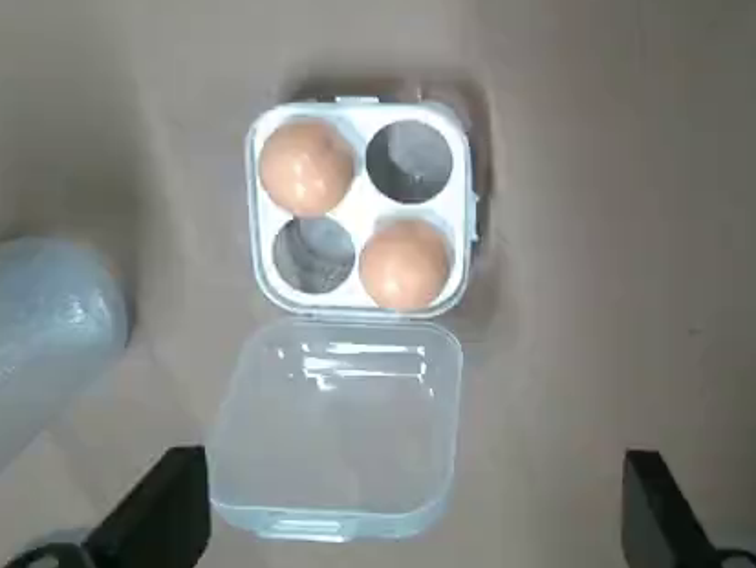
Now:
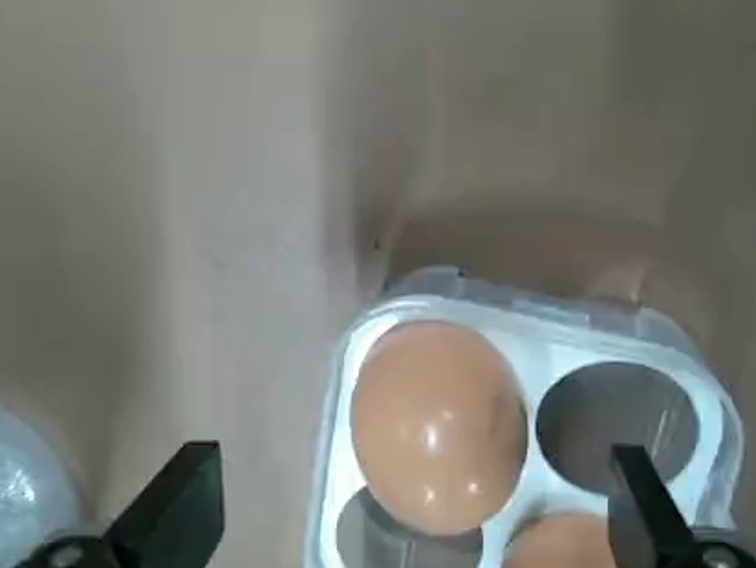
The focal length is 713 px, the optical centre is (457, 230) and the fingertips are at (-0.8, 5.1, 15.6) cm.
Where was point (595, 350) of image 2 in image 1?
[388, 117]
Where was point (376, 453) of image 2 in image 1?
[271, 182]
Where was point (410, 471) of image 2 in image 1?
[289, 186]
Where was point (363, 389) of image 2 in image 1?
[262, 156]
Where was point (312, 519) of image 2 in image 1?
[255, 248]
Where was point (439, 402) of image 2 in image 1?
[299, 151]
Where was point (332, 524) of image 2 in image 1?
[268, 251]
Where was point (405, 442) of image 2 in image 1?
[285, 173]
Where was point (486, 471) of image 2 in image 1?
[326, 176]
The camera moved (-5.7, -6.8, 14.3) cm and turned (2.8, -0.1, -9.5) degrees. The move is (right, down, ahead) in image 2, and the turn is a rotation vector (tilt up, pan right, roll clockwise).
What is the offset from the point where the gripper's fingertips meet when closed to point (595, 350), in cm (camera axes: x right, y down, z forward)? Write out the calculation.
Same point in image 1: (388, 117)
Lens distortion: small
Without the rotation = (388, 117) rotated by (-2.8, 0.1, 9.5) degrees = (406, 143)
Shift in y = 143 − 350 = -207 px
Pixels from centre = 143 − 230 = -87 px
Depth = (focal length × move down − pixels from centre × move ahead) ÷ shift = (713 × (-6.8) − (-87) × 14.3) ÷ (-207) = (-4848.4 − (-1244.1)) ÷ (-207) = -3604.3 ÷ (-207) = 17.4 cm
Right of the camera = (x − centre x) × depth ÷ focal length = (595 − 457) × 17.4 ÷ 713 = 3.4 cm
Down from the camera = (y − centre y) × depth ÷ focal length = (350 − 230) × 17.4 ÷ 713 = 2.9 cm
Offset = (right, down, depth) − fingertips = (3.4, 2.9, 17.4) − (-0.8, 5.1, 15.6) = (4.2, -2.2, 1.8) cm
Between the fingers? no
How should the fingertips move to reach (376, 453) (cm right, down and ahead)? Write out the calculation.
Same point in image 1: (271, 182)
Lens distortion: small
Without the rotation = (271, 182) rotated by (-2.8, 0.1, 9.5) degrees = (280, 187)
Shift in y = 187 − 453 = -266 px
Pixels from centre = 187 − 230 = -43 px
Depth = (focal length × move down − pixels from centre × move ahead) ÷ shift = (713 × (-6.8) − (-43) × 14.3) ÷ (-266) = (-4848.4 − (-614.9)) ÷ (-266) = -4233.5 ÷ (-266) = 15.9 cm
Right of the camera = (x − centre x) × depth ÷ focal length = (376 − 457) × 15.9 ÷ 713 = -1.8 cm
Down from the camera = (y − centre y) × depth ÷ focal length = (453 − 230) × 15.9 ÷ 713 = 5.0 cm
Offset = (right, down, depth) − fingertips = (-1.8, 5.0, 15.9) − (-0.8, 5.1, 15.6) = (-1.0, -0.1, 0.3) cm
Between the fingers? yes
